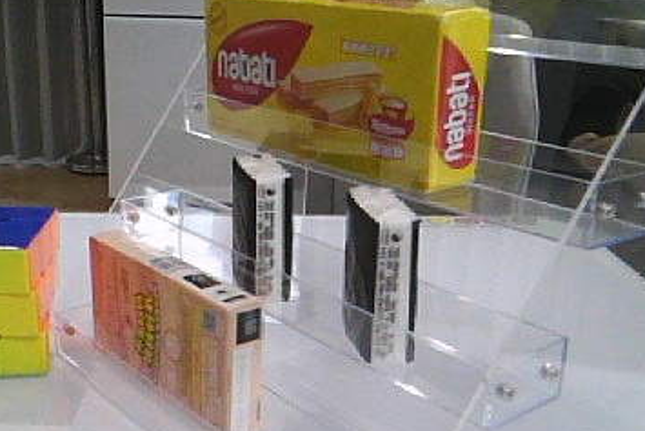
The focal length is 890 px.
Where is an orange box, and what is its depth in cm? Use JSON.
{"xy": [357, 86], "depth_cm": 48.5}
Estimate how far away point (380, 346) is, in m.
0.432
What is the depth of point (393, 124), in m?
0.471
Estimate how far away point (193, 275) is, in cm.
51.6
